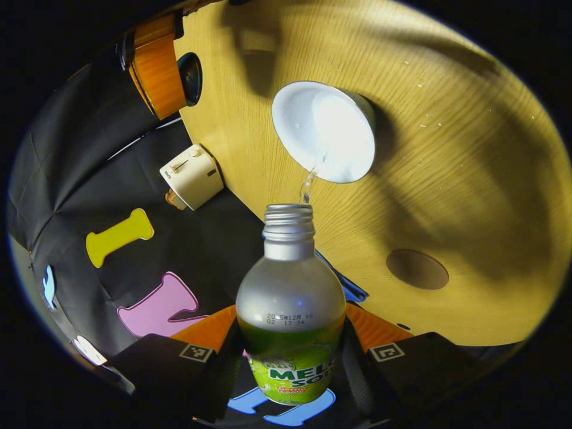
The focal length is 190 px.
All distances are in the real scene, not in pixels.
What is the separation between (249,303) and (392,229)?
0.232m

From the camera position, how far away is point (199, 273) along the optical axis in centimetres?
51.0

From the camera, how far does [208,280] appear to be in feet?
1.651

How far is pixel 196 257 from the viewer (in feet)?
1.766

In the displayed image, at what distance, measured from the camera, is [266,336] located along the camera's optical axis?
79 millimetres

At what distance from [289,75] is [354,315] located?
0.855 ft

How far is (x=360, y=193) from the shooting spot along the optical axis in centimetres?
24.2

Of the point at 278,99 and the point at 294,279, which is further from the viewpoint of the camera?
the point at 278,99

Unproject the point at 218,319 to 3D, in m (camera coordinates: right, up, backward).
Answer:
(-0.044, -0.076, -0.099)

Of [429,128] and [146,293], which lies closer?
[429,128]

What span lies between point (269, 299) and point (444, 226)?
0.215 metres

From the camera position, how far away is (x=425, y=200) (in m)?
0.168

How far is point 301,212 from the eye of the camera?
0.317 ft

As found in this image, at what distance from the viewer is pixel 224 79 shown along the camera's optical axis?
0.730ft

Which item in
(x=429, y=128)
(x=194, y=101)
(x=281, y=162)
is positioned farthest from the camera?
(x=281, y=162)

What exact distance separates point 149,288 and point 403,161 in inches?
26.44

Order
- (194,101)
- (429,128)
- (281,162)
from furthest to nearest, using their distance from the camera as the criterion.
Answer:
(281,162) > (194,101) > (429,128)

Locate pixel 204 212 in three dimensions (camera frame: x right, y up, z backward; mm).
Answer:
(-267, 9, -585)

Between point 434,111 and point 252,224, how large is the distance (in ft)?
1.970

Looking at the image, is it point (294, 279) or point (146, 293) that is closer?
point (294, 279)

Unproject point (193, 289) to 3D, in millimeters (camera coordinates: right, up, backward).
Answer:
(-270, -245, -470)

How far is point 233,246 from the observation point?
0.588m

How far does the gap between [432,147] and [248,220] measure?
582mm
